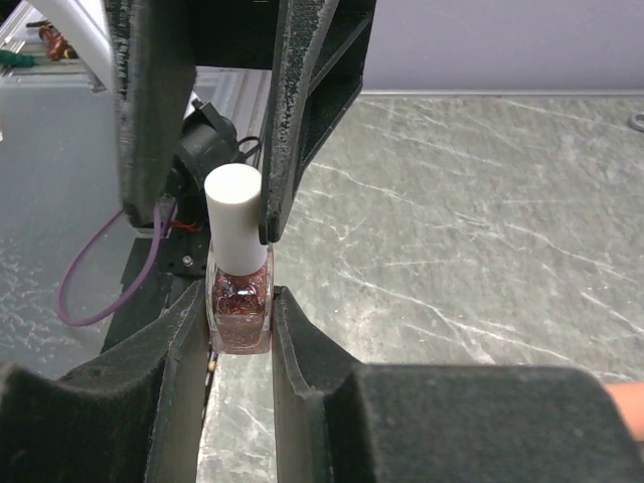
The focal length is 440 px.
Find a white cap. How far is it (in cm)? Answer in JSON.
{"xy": [233, 180], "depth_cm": 11.3}
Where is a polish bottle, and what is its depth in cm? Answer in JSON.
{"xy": [239, 266], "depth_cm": 12.5}
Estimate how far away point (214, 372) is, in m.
0.444
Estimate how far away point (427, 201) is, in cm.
53.5
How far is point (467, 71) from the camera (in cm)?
66.3
